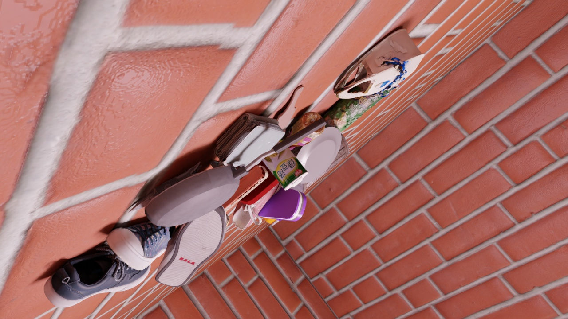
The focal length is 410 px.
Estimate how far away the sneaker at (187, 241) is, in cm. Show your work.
Edges: (223, 208), (157, 282)
Real size across the view ≈ 22.8 cm
Size in pixels = √((223 − 157)² + (282 − 208)²) = 99 px
Depth = focal length × real size / size in pixels = 410 × 22.8 / 99 = 94.4 cm
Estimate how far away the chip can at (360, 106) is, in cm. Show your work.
Edges: (340, 130), (397, 85)
Real size across the view ≈ 19.8 cm
Size in pixels = √((397 − 340)² + (130 − 85)²) = 73 px
Depth = focal length × real size / size in pixels = 410 × 19.8 / 73 = 111.2 cm
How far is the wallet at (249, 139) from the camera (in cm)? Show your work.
Edges: (225, 163), (270, 118)
Real size across the view ≈ 11.7 cm
Size in pixels = √((270 − 225)² + (163 − 118)²) = 64 px
Depth = focal length × real size / size in pixels = 410 × 11.7 / 64 = 75.0 cm
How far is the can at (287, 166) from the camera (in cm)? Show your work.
Edges: (273, 153), (298, 184)
Real size across the view ≈ 9.0 cm
Size in pixels = √((298 − 273)² + (184 − 153)²) = 40 px
Depth = focal length × real size / size in pixels = 410 × 9.0 / 40 = 92.2 cm
